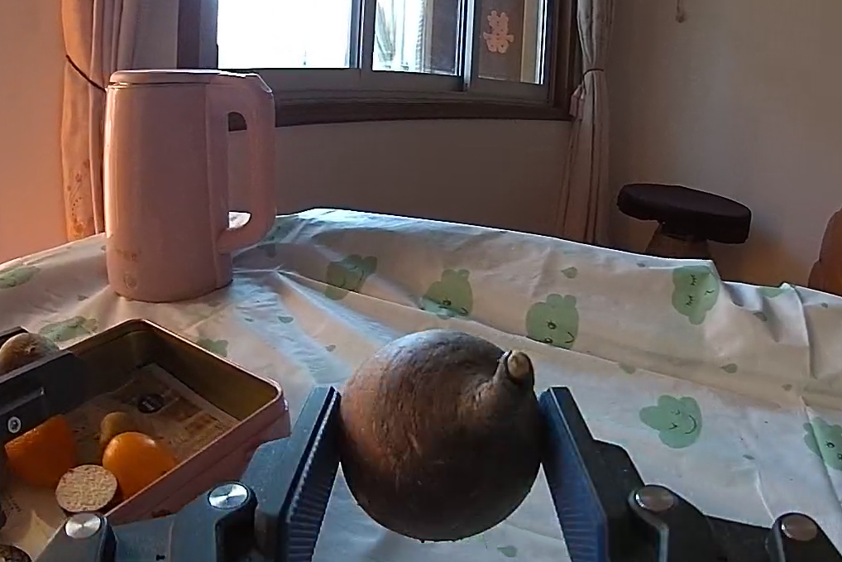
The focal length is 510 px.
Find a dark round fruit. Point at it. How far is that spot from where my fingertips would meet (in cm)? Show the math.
Where the fingertips would meet: pixel (440, 406), depth ≈ 12.9 cm
Dark round fruit: pixel (437, 415), depth ≈ 9.6 cm
Forward = object depth - fingertip depth = 9.6 - 12.9 = -3.3 cm
Right of the fingertips ≈ -0.1 cm
Down from the fingertips ≈ -0.8 cm
Total distance = √(forward² + right² + down²) = √((-3.3)² + (-0.1)² + (-0.8)²) = 3.4 cm
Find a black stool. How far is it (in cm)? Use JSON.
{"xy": [690, 217], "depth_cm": 179.5}
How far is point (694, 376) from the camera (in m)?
0.345
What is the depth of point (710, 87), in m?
2.069
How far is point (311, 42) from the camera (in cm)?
137.4
